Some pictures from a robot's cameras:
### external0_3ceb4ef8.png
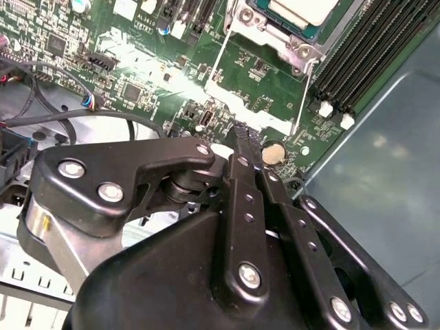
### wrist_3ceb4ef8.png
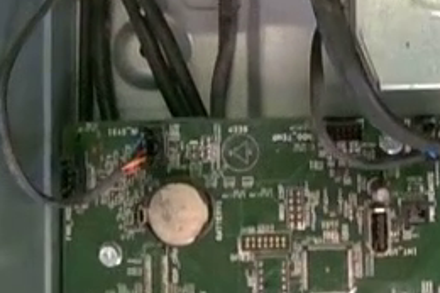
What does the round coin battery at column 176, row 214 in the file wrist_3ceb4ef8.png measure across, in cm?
2.0 cm.

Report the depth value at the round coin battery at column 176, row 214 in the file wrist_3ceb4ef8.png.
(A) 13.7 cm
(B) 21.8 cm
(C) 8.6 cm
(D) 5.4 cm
B

